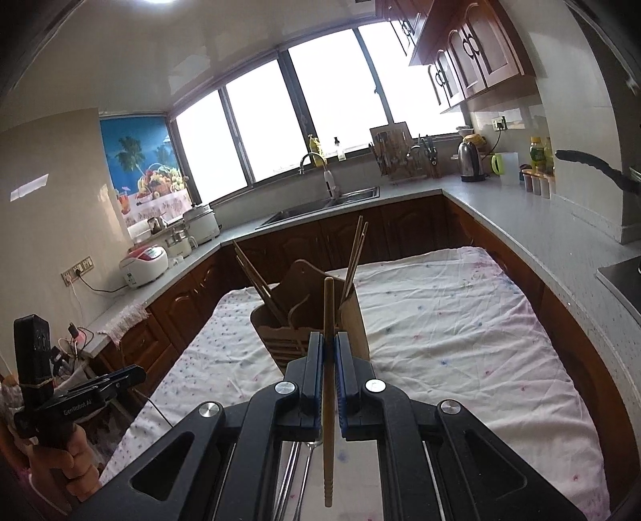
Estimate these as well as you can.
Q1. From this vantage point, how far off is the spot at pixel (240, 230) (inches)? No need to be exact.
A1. 70

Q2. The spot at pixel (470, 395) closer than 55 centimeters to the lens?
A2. Yes.

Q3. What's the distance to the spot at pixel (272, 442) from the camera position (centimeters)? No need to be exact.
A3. 5

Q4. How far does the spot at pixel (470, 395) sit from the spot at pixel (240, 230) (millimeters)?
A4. 1810

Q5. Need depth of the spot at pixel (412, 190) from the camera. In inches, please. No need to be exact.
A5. 50

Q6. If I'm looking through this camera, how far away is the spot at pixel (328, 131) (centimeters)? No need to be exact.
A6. 177

